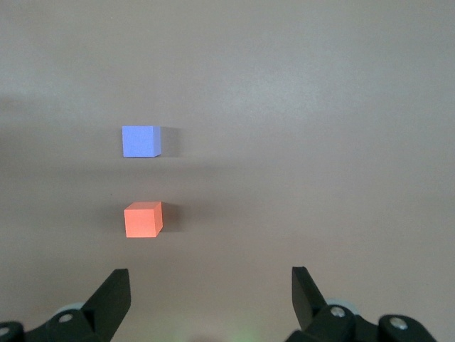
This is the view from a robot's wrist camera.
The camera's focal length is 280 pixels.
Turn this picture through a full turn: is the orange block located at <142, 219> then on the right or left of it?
Left
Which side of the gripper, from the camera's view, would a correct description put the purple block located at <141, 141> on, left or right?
Left
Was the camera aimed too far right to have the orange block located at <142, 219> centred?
Yes
